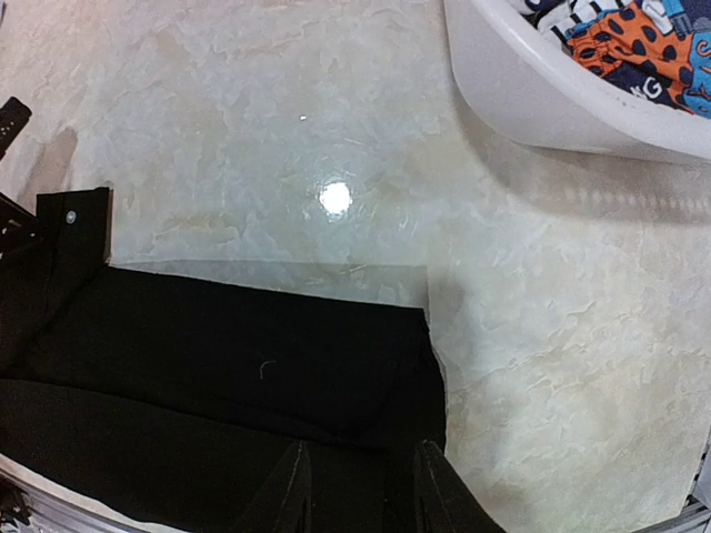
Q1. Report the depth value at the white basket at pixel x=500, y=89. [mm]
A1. The camera is 192 millimetres from the white basket at pixel x=500, y=89.

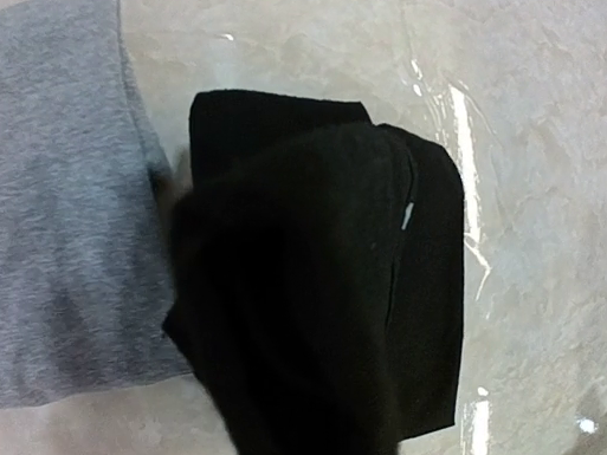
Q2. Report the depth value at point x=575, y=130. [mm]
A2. The camera is 311 millimetres from point x=575, y=130.

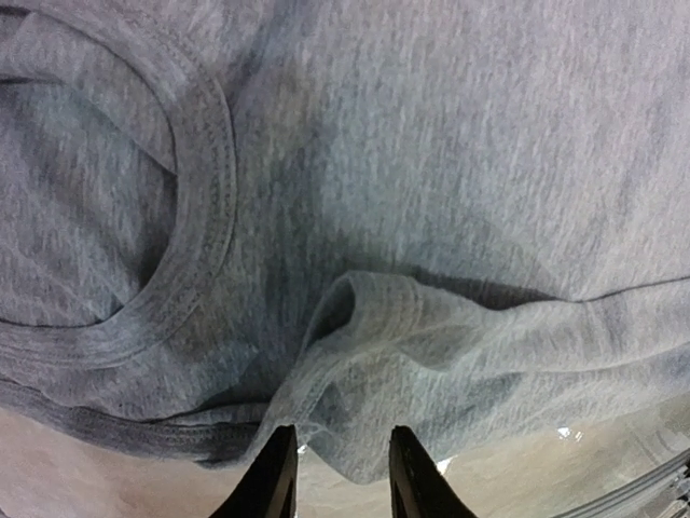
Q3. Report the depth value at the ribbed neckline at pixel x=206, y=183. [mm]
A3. The camera is 92 millimetres from the ribbed neckline at pixel x=206, y=183.

